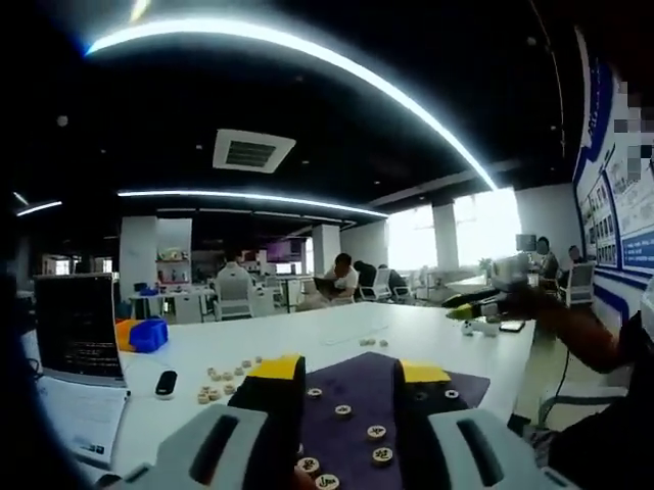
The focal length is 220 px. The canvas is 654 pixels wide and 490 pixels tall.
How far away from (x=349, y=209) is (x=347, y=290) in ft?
10.221

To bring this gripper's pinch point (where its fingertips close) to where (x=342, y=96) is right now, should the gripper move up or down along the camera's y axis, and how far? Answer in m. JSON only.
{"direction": "up", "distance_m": 1.803}

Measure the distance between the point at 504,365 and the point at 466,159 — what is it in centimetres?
325.1

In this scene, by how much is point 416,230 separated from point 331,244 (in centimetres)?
237.0

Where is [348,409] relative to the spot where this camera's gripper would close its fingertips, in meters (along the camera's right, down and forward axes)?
(0.013, 0.195, 0.178)

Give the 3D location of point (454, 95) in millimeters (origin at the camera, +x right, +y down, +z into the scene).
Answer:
(1247, -1879, 1619)

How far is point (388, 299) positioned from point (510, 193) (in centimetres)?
364.9

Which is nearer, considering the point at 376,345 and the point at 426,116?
the point at 376,345

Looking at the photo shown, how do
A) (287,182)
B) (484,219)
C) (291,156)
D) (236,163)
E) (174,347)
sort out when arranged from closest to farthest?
1. (174,347)
2. (236,163)
3. (291,156)
4. (287,182)
5. (484,219)

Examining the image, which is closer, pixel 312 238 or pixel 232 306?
pixel 232 306

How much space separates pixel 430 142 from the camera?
2.707m

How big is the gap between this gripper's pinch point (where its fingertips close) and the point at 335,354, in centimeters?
51.7

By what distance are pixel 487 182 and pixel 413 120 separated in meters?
2.267

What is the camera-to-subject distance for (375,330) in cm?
83.1

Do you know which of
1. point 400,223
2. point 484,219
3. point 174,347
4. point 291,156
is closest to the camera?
point 174,347

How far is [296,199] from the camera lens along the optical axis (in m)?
4.462

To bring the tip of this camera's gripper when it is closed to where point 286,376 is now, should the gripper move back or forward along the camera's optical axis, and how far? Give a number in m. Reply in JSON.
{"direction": "back", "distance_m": 0.037}

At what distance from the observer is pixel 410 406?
0.070 meters

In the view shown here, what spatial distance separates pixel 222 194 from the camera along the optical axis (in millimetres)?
3471

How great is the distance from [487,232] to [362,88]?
13.261 ft

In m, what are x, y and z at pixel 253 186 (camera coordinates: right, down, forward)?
(-1.689, -1.466, 3.682)

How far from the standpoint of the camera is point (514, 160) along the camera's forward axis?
270.1cm

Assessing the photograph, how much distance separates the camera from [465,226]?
4.476 metres

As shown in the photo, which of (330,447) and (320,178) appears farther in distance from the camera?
(320,178)

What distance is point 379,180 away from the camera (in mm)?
4085

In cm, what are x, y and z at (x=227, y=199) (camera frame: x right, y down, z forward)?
(-265.5, -146.8, 431.3)

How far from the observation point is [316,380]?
0.438 m
